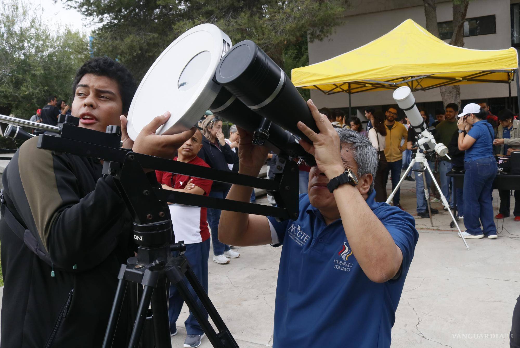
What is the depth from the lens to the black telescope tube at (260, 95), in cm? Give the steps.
Edges: (227, 52), (318, 132)
True size parallel to the image plane ≈ 30.3 cm
Size in pixels = sqrt((318 - 227)^2 + (132 - 52)^2) = 121 px
Focal length ≈ 400 px
Distance from the camera = focal length * true size / size in pixels = 400 * 30.3 / 121 = 100.2 cm
